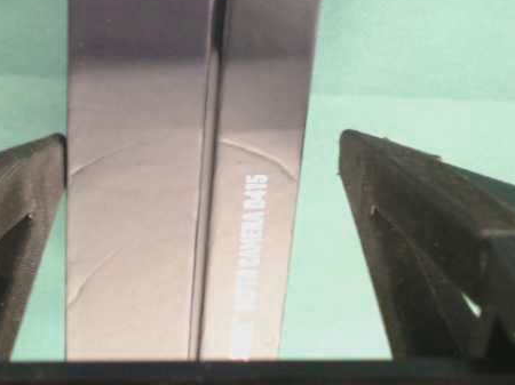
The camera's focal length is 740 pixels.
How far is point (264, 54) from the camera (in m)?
0.16
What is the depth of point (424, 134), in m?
0.27
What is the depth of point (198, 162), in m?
0.17
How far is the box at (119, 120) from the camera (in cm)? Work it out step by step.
Physical size: about 3.1 cm
Edges: (69, 118), (210, 124)
Size in pixels = sqrt((210 - 69)^2 + (124 - 118)^2) = 141 px
Depth = focal length * physical size / size in pixels = 740 * 3.1 / 141 = 16.3 cm
